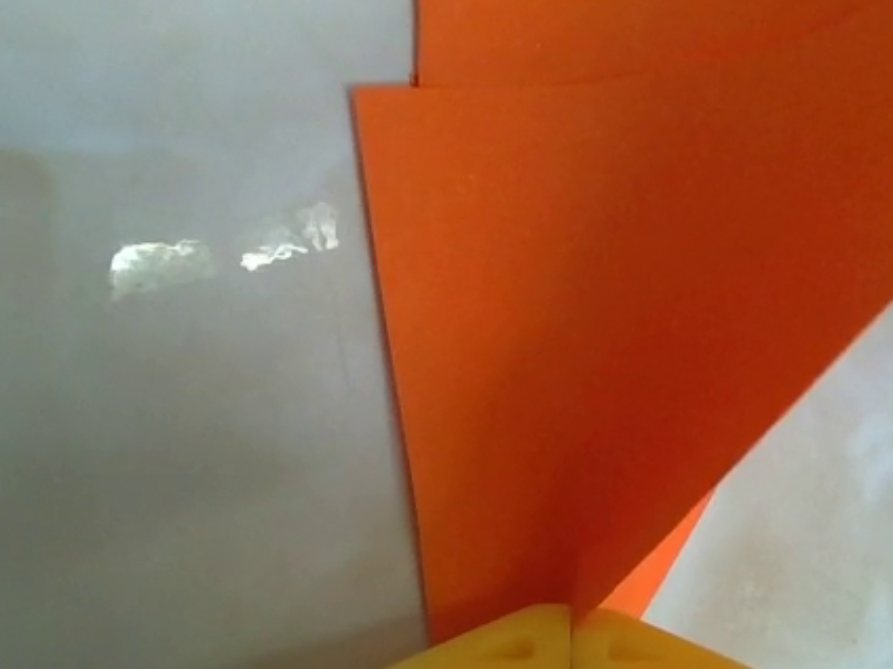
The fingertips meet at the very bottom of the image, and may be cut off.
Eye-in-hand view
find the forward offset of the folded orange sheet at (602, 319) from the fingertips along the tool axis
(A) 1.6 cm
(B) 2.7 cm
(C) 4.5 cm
(A)
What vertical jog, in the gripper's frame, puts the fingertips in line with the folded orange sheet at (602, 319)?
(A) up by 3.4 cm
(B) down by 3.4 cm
(A)
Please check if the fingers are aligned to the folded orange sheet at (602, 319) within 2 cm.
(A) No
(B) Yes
(A)
